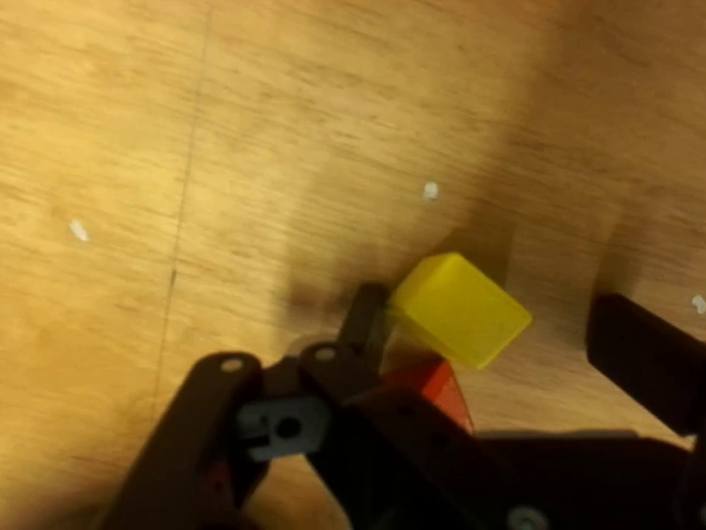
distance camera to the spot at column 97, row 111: 14.8 centimetres
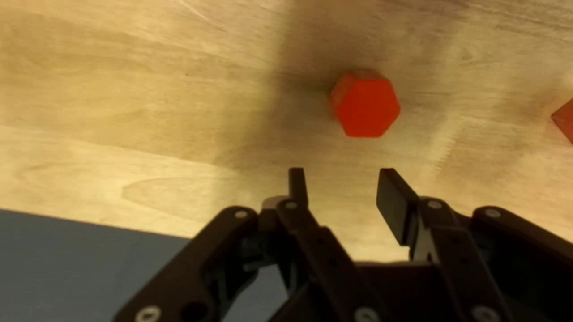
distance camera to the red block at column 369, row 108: 17.9 centimetres
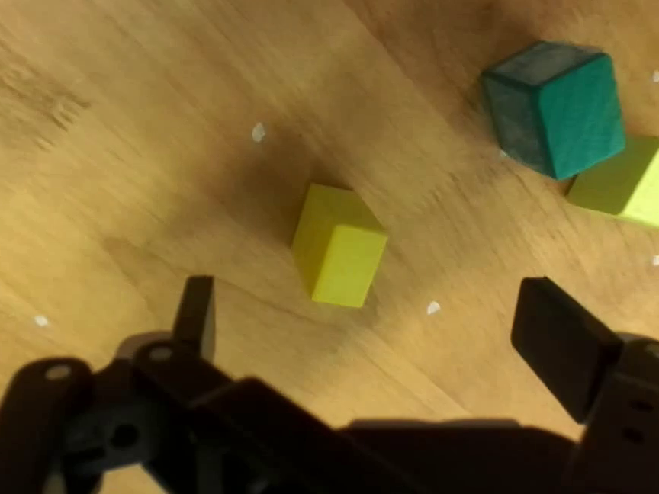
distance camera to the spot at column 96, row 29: 16.4 centimetres
